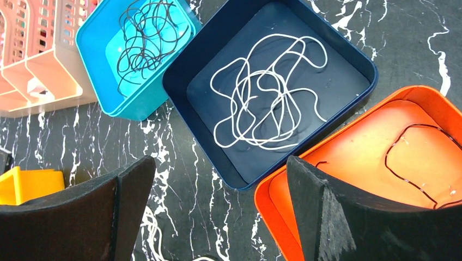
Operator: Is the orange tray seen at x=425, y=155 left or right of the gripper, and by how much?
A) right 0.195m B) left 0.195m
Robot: A
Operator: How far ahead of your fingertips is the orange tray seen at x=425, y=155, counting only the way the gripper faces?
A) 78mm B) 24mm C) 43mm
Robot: C
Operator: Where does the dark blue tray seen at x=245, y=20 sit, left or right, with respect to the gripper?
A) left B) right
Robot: B
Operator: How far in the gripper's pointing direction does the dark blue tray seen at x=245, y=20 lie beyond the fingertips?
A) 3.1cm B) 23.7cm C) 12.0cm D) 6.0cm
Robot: B
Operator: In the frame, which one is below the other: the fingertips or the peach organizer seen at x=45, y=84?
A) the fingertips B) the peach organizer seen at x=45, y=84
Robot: A
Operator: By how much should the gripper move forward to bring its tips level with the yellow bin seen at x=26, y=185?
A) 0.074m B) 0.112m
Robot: B
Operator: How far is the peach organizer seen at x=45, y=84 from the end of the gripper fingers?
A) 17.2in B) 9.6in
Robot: A
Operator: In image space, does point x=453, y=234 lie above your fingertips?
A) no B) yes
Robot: A
